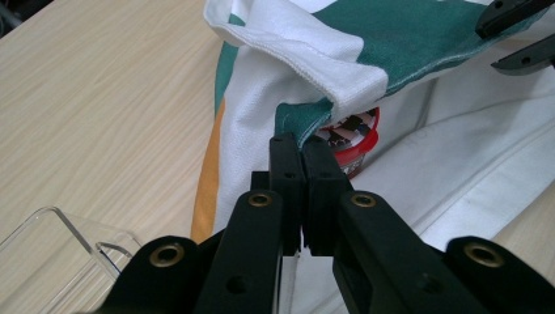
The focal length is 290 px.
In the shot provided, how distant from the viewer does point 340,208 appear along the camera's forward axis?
2.91 inches

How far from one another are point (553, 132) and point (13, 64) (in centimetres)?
52.7

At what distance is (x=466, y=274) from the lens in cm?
5.5

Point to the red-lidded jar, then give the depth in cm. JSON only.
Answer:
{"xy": [354, 140], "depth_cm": 16.2}

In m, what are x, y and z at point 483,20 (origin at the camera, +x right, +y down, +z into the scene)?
(0.093, -0.062, 0.127)

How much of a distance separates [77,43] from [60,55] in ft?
0.076

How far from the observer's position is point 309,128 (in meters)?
0.116

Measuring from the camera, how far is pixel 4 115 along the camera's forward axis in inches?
11.83

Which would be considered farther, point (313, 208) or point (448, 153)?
point (448, 153)

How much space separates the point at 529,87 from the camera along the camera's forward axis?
215mm

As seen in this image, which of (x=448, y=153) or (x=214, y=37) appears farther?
(x=214, y=37)

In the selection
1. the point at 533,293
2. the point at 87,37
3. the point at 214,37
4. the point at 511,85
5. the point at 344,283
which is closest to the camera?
the point at 533,293

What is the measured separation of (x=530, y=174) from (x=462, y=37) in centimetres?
10.8

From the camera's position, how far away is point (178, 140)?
0.862 ft

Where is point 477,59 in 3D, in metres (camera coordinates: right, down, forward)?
(0.163, -0.080, 0.231)

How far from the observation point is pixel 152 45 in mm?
319

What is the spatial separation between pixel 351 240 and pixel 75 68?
371 millimetres

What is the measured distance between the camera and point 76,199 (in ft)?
0.822
